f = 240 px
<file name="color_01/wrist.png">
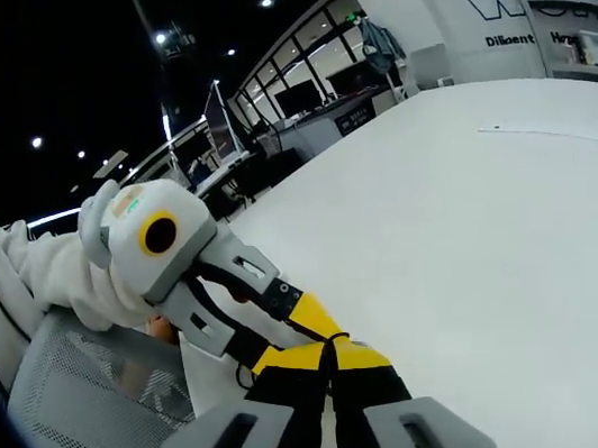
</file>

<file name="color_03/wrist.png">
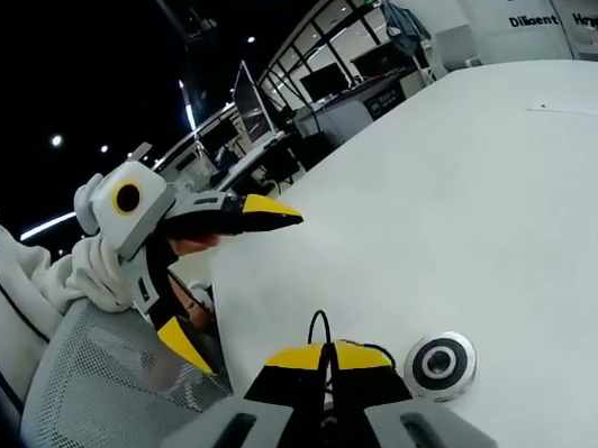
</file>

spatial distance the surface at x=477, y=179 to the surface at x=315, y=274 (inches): 8.4
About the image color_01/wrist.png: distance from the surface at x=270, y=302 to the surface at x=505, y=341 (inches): 6.1
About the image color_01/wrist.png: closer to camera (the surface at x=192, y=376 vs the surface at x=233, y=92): surface at x=192, y=376
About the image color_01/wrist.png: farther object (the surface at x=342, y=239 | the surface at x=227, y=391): surface at x=342, y=239
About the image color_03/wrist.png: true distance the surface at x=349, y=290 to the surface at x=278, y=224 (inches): 3.5
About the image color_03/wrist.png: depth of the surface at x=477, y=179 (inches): 8.1
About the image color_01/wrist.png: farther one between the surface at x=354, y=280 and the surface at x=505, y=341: surface at x=354, y=280
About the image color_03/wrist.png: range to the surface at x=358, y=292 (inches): 7.9
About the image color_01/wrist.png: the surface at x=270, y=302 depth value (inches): 5.7
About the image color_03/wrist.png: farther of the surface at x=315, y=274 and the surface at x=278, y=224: surface at x=315, y=274
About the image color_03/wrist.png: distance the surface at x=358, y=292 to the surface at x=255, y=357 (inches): 4.7
